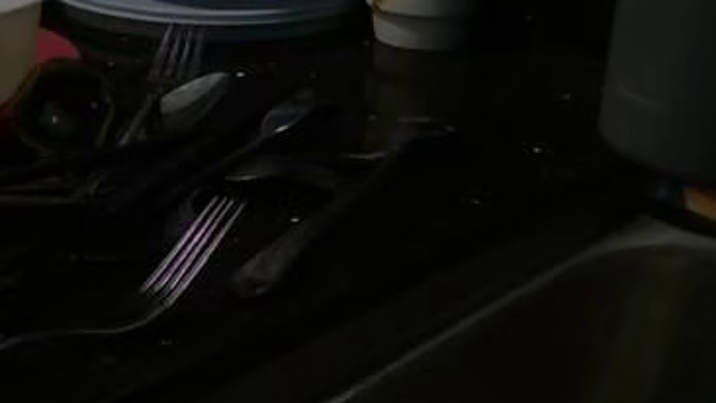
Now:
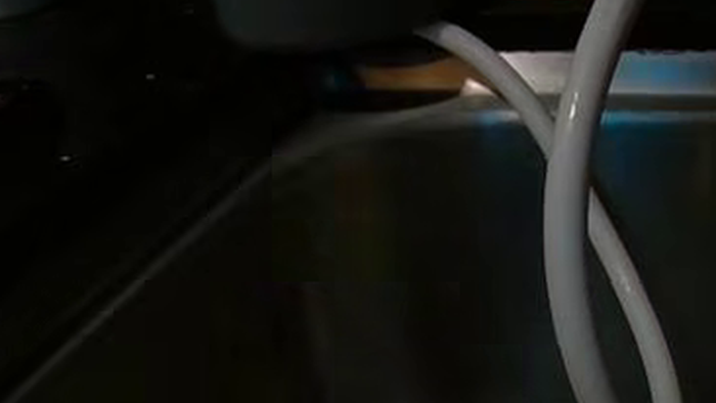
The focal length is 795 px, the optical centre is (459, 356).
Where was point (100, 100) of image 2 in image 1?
[498, 159]
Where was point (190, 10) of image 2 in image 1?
[567, 96]
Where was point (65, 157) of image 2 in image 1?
[475, 200]
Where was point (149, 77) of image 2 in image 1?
[534, 150]
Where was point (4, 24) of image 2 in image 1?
[420, 56]
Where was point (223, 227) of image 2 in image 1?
[554, 285]
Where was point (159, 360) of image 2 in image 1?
[480, 366]
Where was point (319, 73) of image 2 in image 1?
[657, 185]
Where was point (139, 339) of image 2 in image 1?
[476, 347]
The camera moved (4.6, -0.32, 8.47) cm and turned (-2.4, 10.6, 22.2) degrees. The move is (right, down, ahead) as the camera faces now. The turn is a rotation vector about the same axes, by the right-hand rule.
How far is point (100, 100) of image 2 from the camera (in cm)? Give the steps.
Match in image 1: (498, 159)
Lens distortion: small
Corrected for the turn = (498, 159) rotated by (2.4, -10.6, -22.2) degrees = (267, 149)
Shift in x = 267 − 100 = 167 px
Pixels from centre = 267 − 459 = -192 px
Depth = (focal length × move right − pixels from centre × move ahead) ÷ shift = (795 × 4.6 − (-192) × 8.47) ÷ 167 = (3657 − (-1626.24)) ÷ 167 = 5283.24 ÷ 167 = 31.6 cm
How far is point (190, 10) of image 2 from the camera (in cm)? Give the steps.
Match in image 1: (567, 96)
Lens distortion: small
Corrected for the turn = (567, 96) rotated by (2.4, -10.6, -22.2) degrees = (309, 65)
Shift in x = 309 − 190 = 119 px
Pixels from centre = 309 − 459 = -150 px
Depth = (focal length × move right − pixels from centre × move ahead) ÷ shift = (795 × 4.6 − (-150) × 8.47) ÷ 119 = (3657 − (-1270.5)) ÷ 119 = 4927.5 ÷ 119 = 41.4 cm
